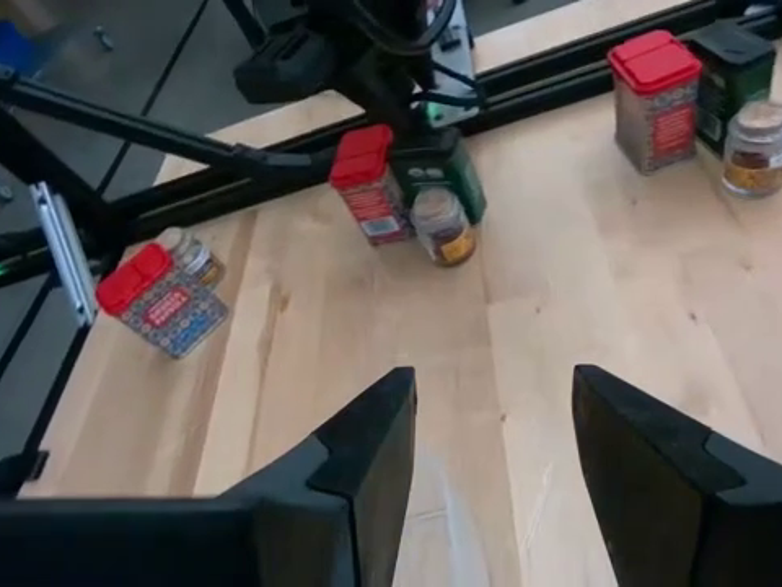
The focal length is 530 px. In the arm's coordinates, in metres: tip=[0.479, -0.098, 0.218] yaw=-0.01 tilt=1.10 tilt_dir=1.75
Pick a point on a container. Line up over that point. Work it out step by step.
Container: at (150, 294)
Spot straight below the gripper: below the image
Offset right in the image ≈ -0.315 m
Offset up in the image ≈ 0.221 m
Image right, in the arm's axes = (cos(yaw), sin(yaw)) = (cos(-0.01), sin(-0.01)) = (1.000, -0.010)
Image up, in the arm's axes = (-sin(yaw), cos(yaw)) = (0.010, 1.000)
Move = offset right × image right + offset up × image up = -0.315 × (1.000, -0.010) + 0.221 × (0.010, 1.000) = (-0.313, 0.224) m
New position = tip + move = (0.479, -0.098) + (-0.313, 0.224) = (0.166, 0.126) m
Length of the move = √((-0.313)² + 0.224²) = 0.385 m
Lined up already (within 0.02 m)? 0.385 ≥ 0.02, so no
